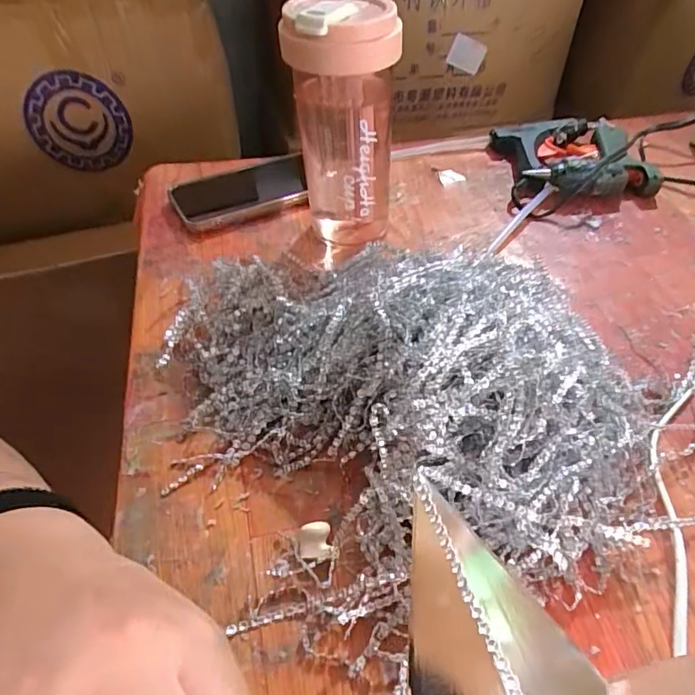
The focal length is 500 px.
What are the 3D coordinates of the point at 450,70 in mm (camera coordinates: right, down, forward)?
(300, -786, 1451)

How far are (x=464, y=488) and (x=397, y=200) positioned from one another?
356 millimetres

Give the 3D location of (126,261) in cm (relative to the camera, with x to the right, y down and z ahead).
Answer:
(-25.9, -10.1, 62.2)

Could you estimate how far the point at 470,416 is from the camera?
25.0cm

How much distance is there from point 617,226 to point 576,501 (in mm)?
334

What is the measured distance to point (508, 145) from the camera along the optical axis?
560 millimetres

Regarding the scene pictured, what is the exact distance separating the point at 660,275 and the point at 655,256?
1.09 inches

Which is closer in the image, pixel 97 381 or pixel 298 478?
pixel 298 478

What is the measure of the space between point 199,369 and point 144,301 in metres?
0.11

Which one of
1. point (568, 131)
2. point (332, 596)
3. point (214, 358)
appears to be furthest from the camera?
point (568, 131)

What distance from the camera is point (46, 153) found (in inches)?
44.20

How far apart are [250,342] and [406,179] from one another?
28.5cm

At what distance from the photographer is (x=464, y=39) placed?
54.45 inches

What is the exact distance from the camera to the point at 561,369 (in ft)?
0.86

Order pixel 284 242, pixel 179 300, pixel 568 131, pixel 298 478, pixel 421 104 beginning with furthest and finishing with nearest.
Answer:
1. pixel 421 104
2. pixel 568 131
3. pixel 284 242
4. pixel 179 300
5. pixel 298 478

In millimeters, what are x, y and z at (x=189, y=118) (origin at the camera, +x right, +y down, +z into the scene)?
(-370, -540, 1248)

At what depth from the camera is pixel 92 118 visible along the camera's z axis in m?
1.08

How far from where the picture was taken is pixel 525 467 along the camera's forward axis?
0.25 m

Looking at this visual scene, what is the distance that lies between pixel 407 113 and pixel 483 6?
0.33 m

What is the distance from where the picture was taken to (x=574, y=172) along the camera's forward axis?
0.48m

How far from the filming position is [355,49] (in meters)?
0.33

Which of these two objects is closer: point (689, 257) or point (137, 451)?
point (137, 451)
